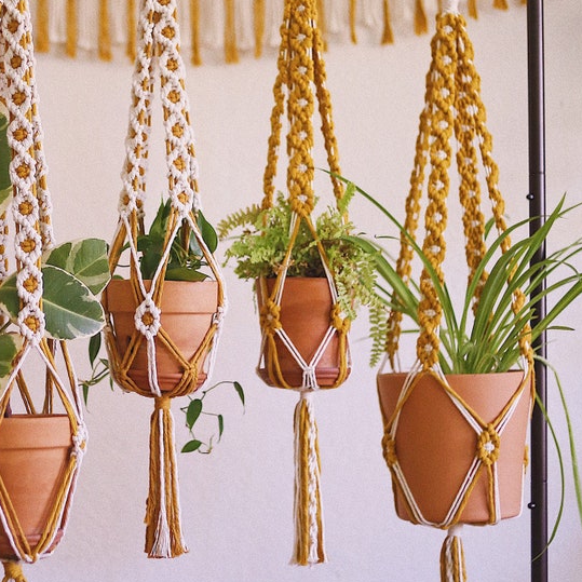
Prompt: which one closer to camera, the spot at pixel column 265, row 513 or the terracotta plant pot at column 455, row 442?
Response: the terracotta plant pot at column 455, row 442

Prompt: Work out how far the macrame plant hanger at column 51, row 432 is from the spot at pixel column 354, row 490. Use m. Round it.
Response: ~0.8 m

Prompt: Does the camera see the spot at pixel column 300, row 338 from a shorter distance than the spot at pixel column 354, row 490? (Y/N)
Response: Y

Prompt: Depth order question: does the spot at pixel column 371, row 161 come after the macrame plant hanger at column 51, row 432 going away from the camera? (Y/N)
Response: Y

